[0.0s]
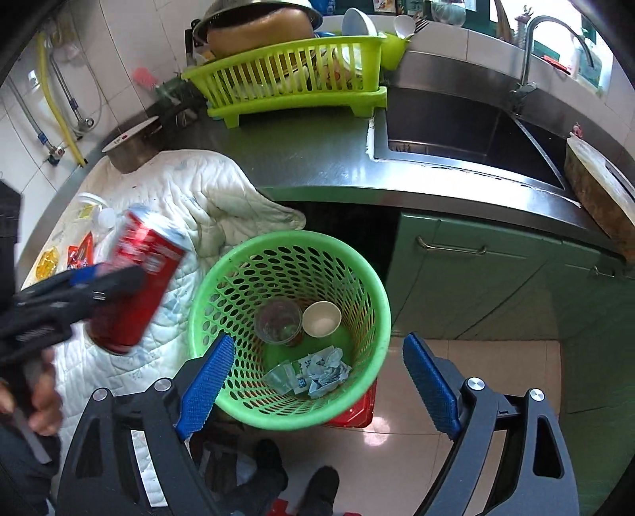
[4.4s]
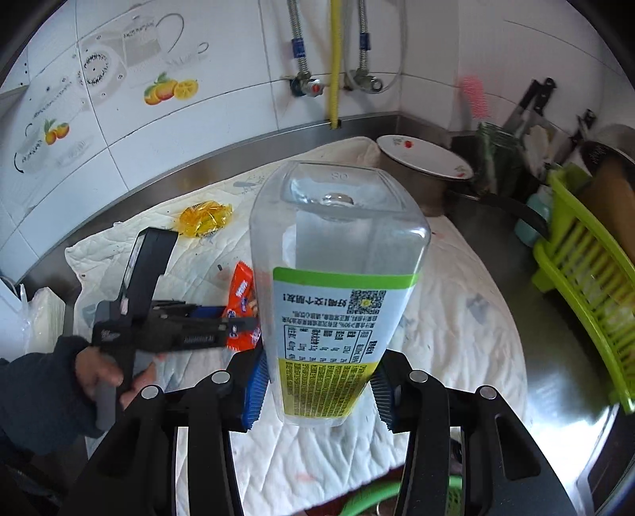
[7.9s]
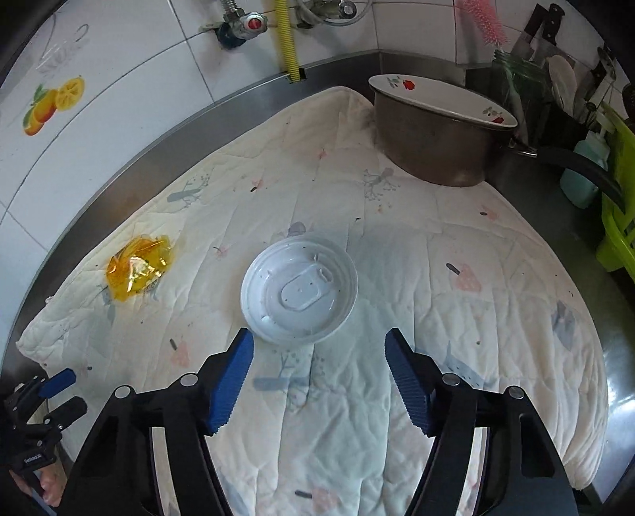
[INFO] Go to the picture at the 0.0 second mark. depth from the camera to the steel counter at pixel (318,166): 0.342 meters.
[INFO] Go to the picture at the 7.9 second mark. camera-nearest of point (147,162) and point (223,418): Point (223,418).
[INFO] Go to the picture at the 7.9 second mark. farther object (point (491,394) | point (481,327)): Point (481,327).
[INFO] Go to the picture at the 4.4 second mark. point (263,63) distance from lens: 0.318 meters.
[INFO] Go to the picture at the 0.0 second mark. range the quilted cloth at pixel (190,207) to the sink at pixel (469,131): 0.772 meters.
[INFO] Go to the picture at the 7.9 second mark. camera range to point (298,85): 0.278 meters.
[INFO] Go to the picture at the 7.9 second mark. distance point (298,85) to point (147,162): 0.231 meters.
